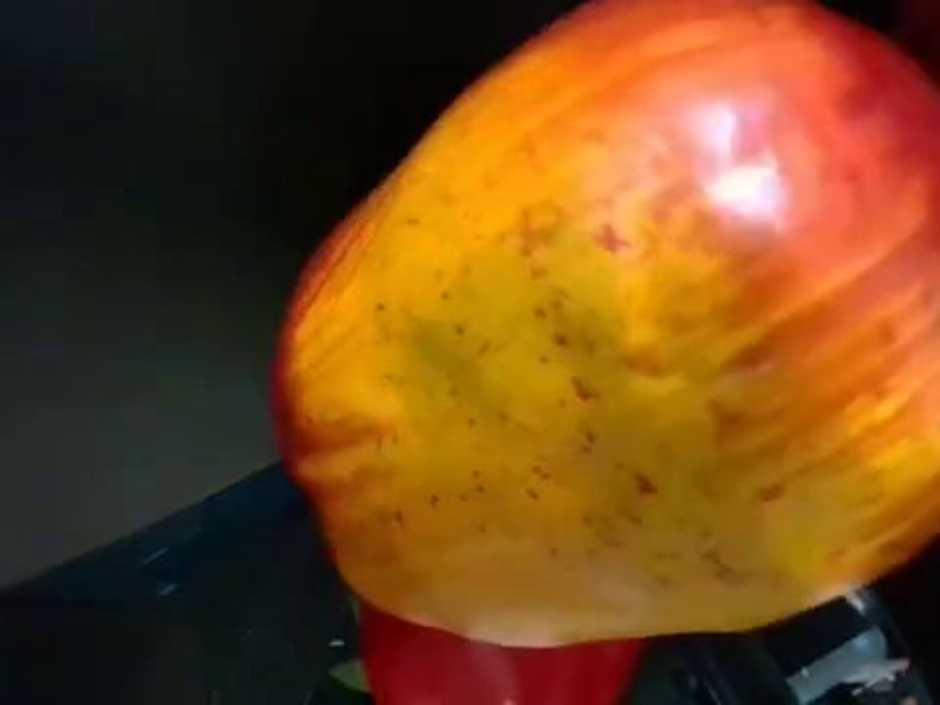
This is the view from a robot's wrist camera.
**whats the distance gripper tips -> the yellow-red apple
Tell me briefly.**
The distance from the fingertips to the yellow-red apple is 5.6 centimetres.

